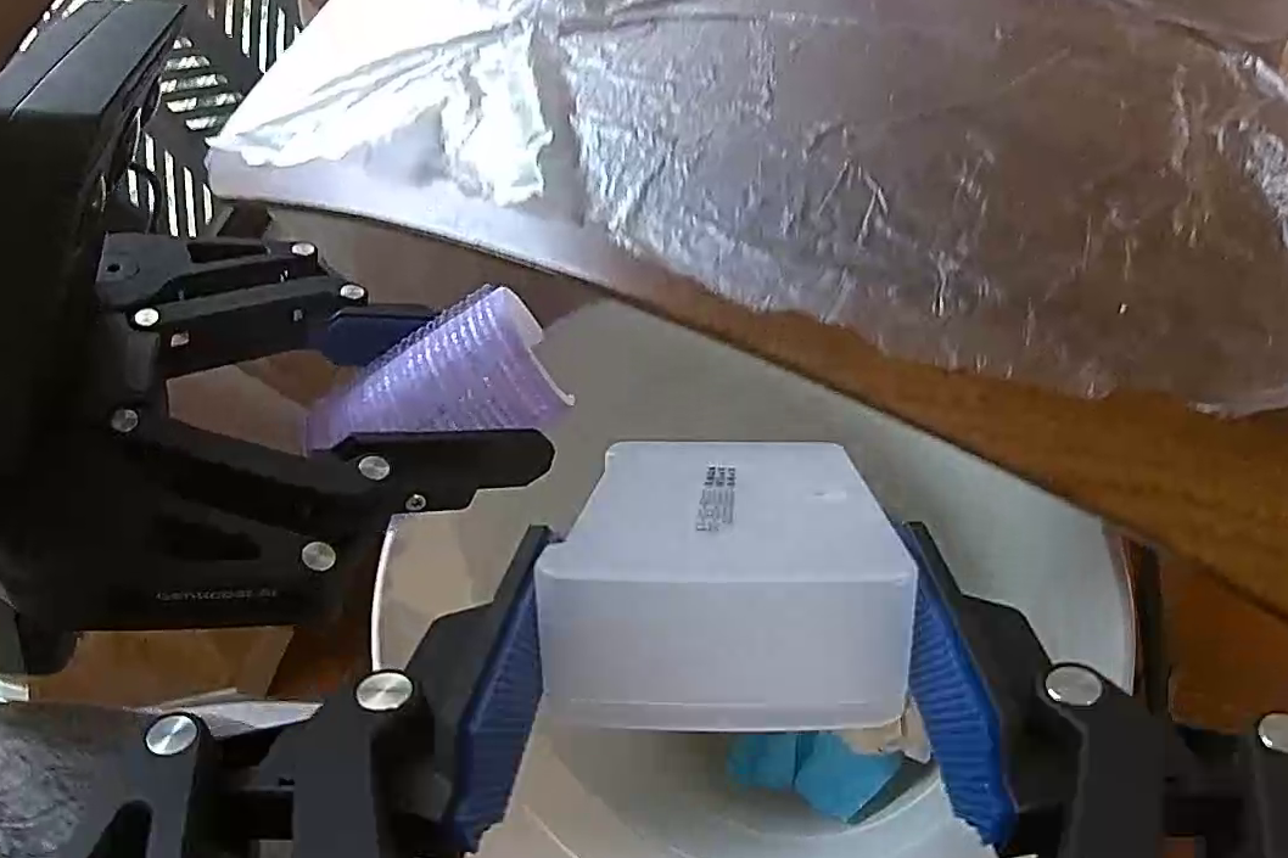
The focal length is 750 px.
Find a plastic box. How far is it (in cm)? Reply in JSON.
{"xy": [735, 588], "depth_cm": 10.3}
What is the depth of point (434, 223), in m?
0.25
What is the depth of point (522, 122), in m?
0.26
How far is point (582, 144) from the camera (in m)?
0.25
